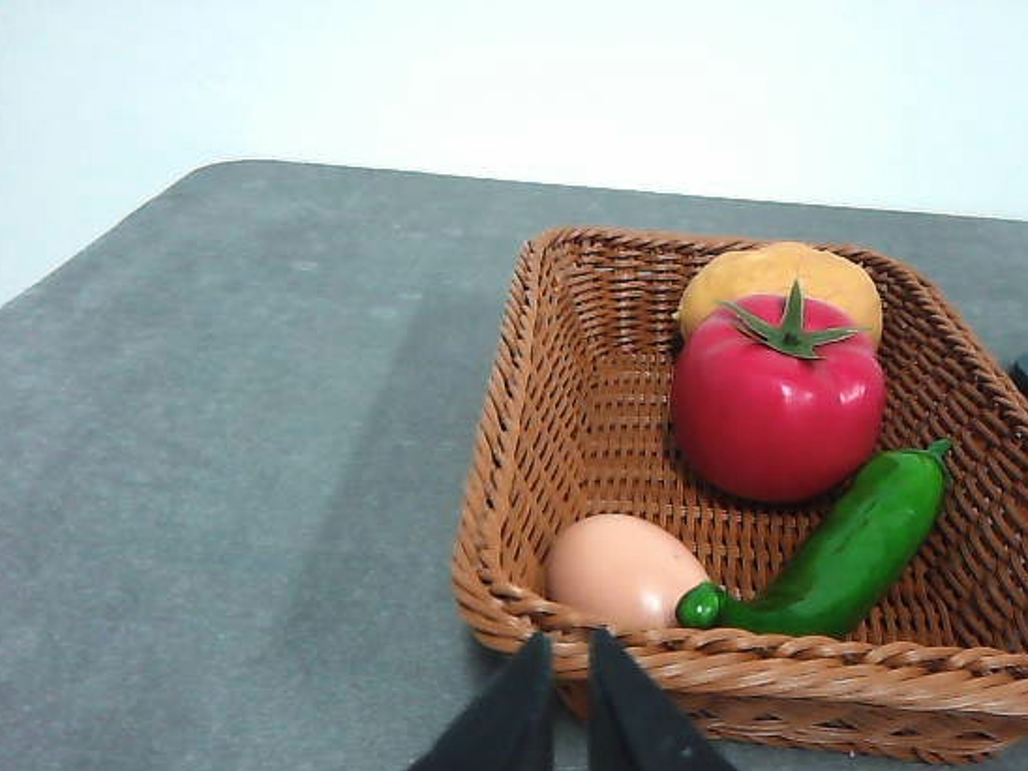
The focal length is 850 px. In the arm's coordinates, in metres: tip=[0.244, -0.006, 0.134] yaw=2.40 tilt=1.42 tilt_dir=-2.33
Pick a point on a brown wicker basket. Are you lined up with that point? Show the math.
Brown wicker basket: at (1013, 633)
Where the gripper would land if lowered straight down: below the image
Gap right in the image ≈ 0.142 m
Gap up in the image ≈ 0.112 m
Image right, in the arm's axes = (cos(yaw), sin(yaw)) = (cos(2.40), sin(2.40)) = (-0.737, 0.675)
Image up, in the arm's axes = (-sin(yaw), cos(yaw)) = (-0.675, -0.737)
Move = gap right * image right + gap up * image up = 0.142 * (-0.737, 0.675) + 0.112 * (-0.675, -0.737) = (-0.180, 0.013) m
Goal = tip + move = (0.244, -0.006) + (-0.180, 0.013) = (0.064, 0.007) m
Distance to move = sqrt((-0.180)^2 + 0.013^2) = 0.180 m
Lined up (within 0.02 m)? 0.180 >= 0.02, so no
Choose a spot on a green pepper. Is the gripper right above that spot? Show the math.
Green pepper: at (846, 563)
Where the gripper would land if lowered straight down: below the image
Gap right in the image ≈ 0.092 m
Gap up in the image ≈ 0.128 m
Image right, in the arm's axes = (cos(yaw), sin(yaw)) = (cos(2.40), sin(2.40)) = (-0.737, 0.675)
Image up, in the arm's axes = (-sin(yaw), cos(yaw)) = (-0.675, -0.737)
Move = gap right * image right + gap up * image up = 0.092 * (-0.737, 0.675) + 0.128 * (-0.675, -0.737) = (-0.154, -0.032) m
Goal = tip + move = (0.244, -0.006) + (-0.154, -0.032) = (0.090, -0.038) m
Distance to move = sqrt((-0.154)^2 + (-0.032)^2) = 0.157 m
Lined up (within 0.02 m)? 0.157 >= 0.02, so no
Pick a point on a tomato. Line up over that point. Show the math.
Tomato: at (779, 385)
Where the gripper would land if lowered straight down: below the image
Gap right in the image ≈ 0.075 m
Gap up in the image ≈ 0.180 m
Image right, in the arm's axes = (cos(yaw), sin(yaw)) = (cos(2.40), sin(2.40)) = (-0.737, 0.675)
Image up, in the arm's axes = (-sin(yaw), cos(yaw)) = (-0.675, -0.737)
Move = gap right * image right + gap up * image up = 0.075 * (-0.737, 0.675) + 0.180 * (-0.675, -0.737) = (-0.177, -0.082) m
Goal = tip + move = (0.244, -0.006) + (-0.177, -0.082) = (0.067, -0.088) m
Distance to move = sqrt((-0.177)^2 + (-0.082)^2) = 0.195 m
Lined up already (within 0.02 m)? 0.195 >= 0.02, so no
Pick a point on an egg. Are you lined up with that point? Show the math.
Egg: at (618, 567)
Where the gripper would land if lowered straight down: below the image
Gap right in the image ≈ 0.017 m
Gap up in the image ≈ 0.105 m
Image right, in the arm's axes = (cos(yaw), sin(yaw)) = (cos(2.40), sin(2.40)) = (-0.737, 0.675)
Image up, in the arm's axes = (-sin(yaw), cos(yaw)) = (-0.675, -0.737)
Move = gap right * image right + gap up * image up = 0.017 * (-0.737, 0.675) + 0.105 * (-0.675, -0.737) = (-0.083, -0.066) m
Goal = tip + move = (0.244, -0.006) + (-0.083, -0.066) = (0.161, -0.072) m
Distance to move = sqrt((-0.083)^2 + (-0.066)^2) = 0.106 m
Lined up (within 0.02 m)? 0.106 >= 0.02, so no
